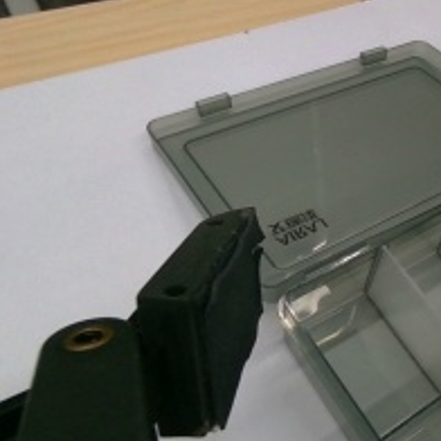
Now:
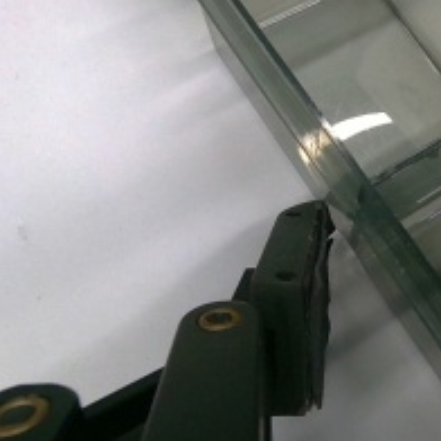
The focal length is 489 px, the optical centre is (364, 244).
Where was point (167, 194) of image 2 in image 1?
[257, 428]
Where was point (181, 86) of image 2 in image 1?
[263, 361]
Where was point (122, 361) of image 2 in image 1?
out of view
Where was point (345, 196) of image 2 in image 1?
out of view
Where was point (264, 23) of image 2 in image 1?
[309, 322]
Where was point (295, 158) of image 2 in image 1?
[329, 406]
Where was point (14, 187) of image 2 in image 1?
hidden
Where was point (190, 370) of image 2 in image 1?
on the gripper
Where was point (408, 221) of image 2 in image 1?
out of view
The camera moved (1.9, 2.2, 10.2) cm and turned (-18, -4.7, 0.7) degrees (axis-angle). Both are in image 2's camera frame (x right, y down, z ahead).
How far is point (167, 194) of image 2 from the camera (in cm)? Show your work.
In image 1: (257, 428)
Lens distortion: small
Without the rotation = (257, 428) rotated by (18, 4.7, -0.7) degrees = (305, 266)
Disparity in x = 305 - 167 = 138 px
Pixels from centre = 305 - 364 = -59 px
Depth = (focal length × move right - pixels from centre × move ahead) / disparity = (489 × 1.9 - (-59) × 10.2) / 138 = (929.1 - (-601.8)) / 138 = 1530.9 / 138 = 11.1 cm
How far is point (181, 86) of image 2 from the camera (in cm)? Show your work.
In image 1: (263, 361)
Lens distortion: small
Without the rotation = (263, 361) rotated by (18, 4.7, -0.7) degrees = (307, 205)
Disparity in x = 307 - 181 = 126 px
Pixels from centre = 307 - 364 = -57 px
Depth = (focal length × move right - pixels from centre × move ahead) / disparity = (489 × 1.9 - (-57) × 10.2) / 126 = (929.1 - (-581.4)) / 126 = 1510.5 / 126 = 12.0 cm
